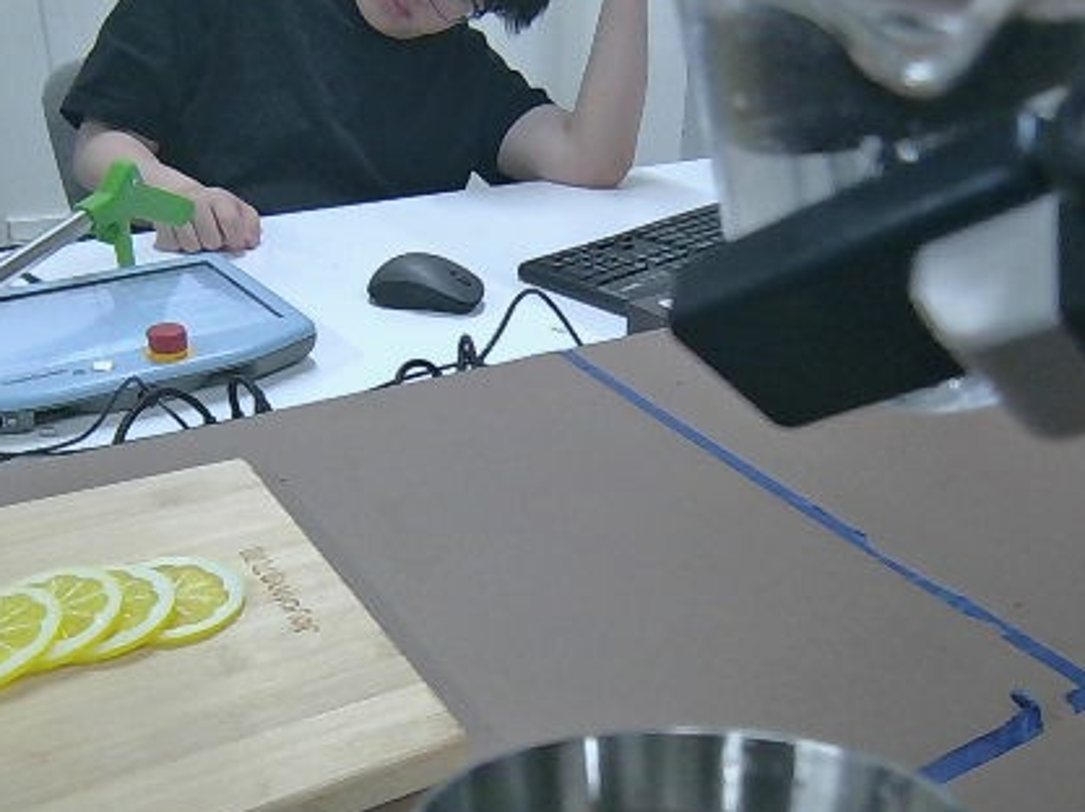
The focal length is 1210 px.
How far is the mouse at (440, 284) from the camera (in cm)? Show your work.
Real span ~ 10.1 cm
Endpoints: (371, 279), (482, 287)
Apparent span = sqrt((482 - 371)**2 + (287 - 279)**2) = 111 px
Distance from the camera = focal length * real span / apparent span = 1210 * 10.1 / 111 = 110.1 cm
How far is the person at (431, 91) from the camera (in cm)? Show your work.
Real span ~ 66.5 cm
Endpoints: (66, 91), (643, 91)
Apparent span = 643 - 66 = 577 px
Distance from the camera = focal length * real span / apparent span = 1210 * 66.5 / 577 = 139.5 cm
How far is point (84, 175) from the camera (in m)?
1.387
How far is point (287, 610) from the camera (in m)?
0.475
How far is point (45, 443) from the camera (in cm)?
83.5
